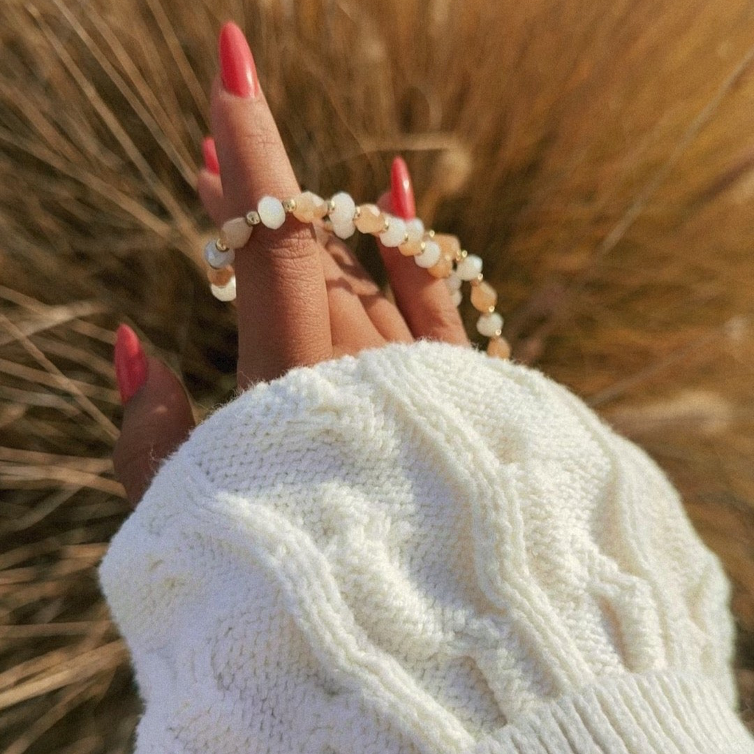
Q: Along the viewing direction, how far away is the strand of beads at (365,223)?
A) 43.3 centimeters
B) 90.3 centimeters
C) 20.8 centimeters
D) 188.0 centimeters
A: C
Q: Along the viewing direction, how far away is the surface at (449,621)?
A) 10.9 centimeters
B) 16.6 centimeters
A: B
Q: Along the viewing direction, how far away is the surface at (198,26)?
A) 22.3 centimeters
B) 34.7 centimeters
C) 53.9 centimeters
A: A
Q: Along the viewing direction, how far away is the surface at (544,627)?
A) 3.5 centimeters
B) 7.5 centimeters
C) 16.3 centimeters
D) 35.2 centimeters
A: C
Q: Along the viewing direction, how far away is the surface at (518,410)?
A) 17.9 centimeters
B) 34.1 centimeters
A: A
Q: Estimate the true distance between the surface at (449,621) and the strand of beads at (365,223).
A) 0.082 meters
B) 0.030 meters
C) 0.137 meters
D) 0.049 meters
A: A
